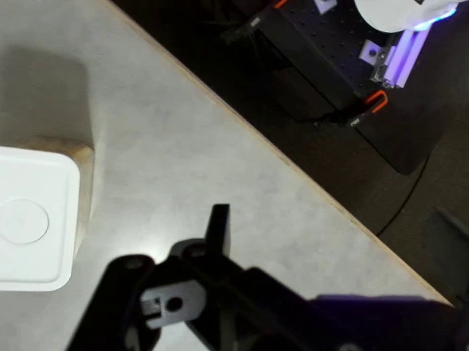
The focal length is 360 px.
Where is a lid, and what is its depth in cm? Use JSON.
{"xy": [20, 181], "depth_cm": 37.1}
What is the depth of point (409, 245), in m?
1.750
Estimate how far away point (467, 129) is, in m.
1.695
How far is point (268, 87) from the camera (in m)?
1.362
